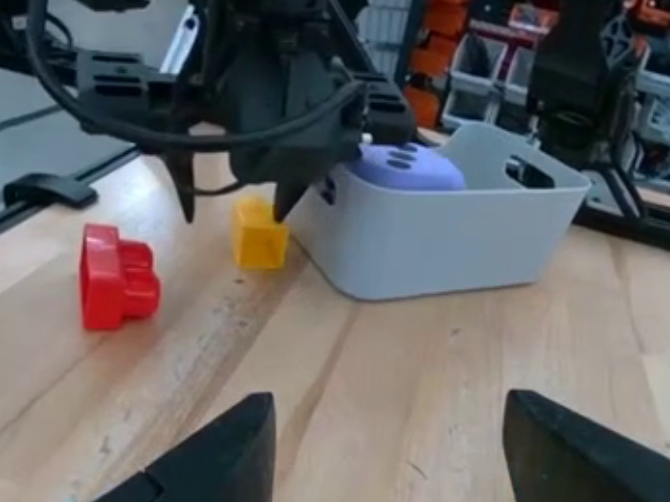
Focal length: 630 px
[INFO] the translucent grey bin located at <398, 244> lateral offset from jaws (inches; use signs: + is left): -1.3
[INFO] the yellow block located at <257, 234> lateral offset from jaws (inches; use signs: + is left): 2.2
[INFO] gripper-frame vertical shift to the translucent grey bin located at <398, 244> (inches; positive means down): 1.7
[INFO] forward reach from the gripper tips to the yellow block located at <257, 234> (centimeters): 30.1
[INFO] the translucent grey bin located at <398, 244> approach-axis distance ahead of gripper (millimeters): 279
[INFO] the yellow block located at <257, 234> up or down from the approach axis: down
